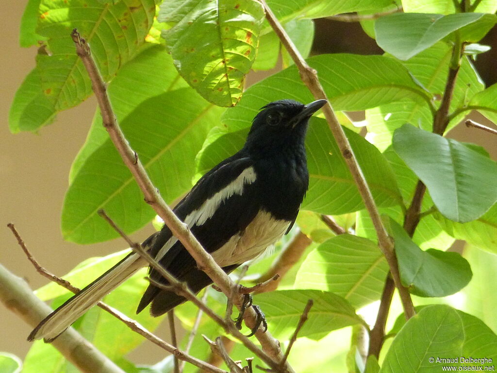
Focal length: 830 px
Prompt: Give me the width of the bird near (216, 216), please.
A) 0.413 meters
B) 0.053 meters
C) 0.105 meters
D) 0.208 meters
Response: B)

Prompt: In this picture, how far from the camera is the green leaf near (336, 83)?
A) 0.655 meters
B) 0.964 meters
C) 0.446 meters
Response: C)

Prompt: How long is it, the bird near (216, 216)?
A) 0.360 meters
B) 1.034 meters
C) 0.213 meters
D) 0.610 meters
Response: C)

